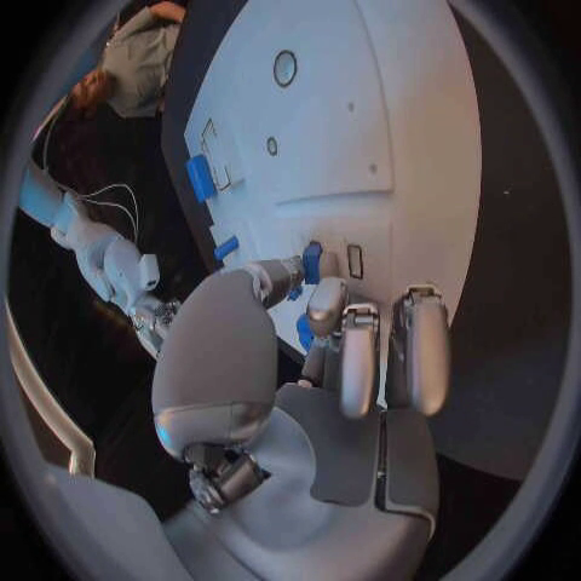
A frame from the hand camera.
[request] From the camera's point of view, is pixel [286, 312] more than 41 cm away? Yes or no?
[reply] No.
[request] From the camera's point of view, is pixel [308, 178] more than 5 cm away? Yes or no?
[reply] Yes.
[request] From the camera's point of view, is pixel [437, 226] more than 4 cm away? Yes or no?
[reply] Yes.
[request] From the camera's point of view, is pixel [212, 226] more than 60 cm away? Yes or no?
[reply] No.
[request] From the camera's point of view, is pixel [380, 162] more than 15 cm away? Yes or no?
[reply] No.
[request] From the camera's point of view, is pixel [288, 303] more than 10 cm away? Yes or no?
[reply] Yes.
